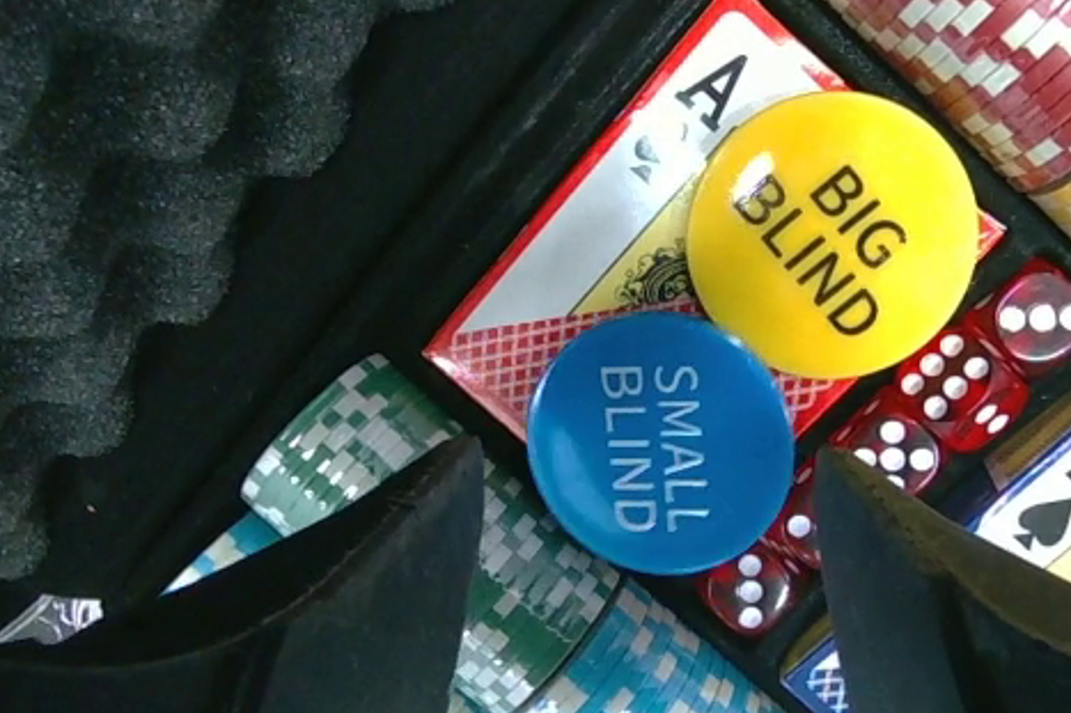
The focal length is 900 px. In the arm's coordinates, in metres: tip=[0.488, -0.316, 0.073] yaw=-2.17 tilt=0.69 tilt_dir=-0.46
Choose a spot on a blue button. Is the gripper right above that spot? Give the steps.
Blue button: at (661, 445)
Where the gripper would land: (655, 443)
Gap right in the picture ≈ 0.001 m
Gap up in the picture ≈ -0.001 m
Picture right, in the arm's axes = (cos(yaw), sin(yaw)) = (cos(-2.17), sin(-2.17)) = (-0.564, -0.826)
Picture up, in the arm's axes = (-sin(yaw), cos(yaw)) = (0.826, -0.564)
Move = gap right × picture right + gap up × picture up = 0.001 × (-0.564, -0.826) + (-0.001) × (0.826, -0.564) = (-0.001, 0.000) m
Goal = tip + move = (0.488, -0.316) + (-0.001, 0.000) = (0.487, -0.316) m
Length of the move = √((-0.001)² + 0.000²) = 0.001 m
Lined up (within 0.02 m)? 0.001 < 0.02, so yes
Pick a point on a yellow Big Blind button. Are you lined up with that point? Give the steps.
Yellow Big Blind button: at (835, 221)
Where the gripper would land: (655, 443)
Gap right in the picture ≈ 0.031 m
Gap up in the picture ≈ 0.039 m
Picture right, in the arm's axes = (cos(yaw), sin(yaw)) = (cos(-2.17), sin(-2.17)) = (-0.564, -0.826)
Picture up, in the arm's axes = (-sin(yaw), cos(yaw)) = (0.826, -0.564)
Move = gap right × picture right + gap up × picture up = 0.031 × (-0.564, -0.826) + 0.039 × (0.826, -0.564) = (0.015, -0.048) m
Goal = tip + move = (0.488, -0.316) + (0.015, -0.048) = (0.503, -0.364) m
Length of the move = √(0.015² + (-0.048)²) = 0.050 m
Lined up (within 0.02 m)? 0.050 ≥ 0.02, so no
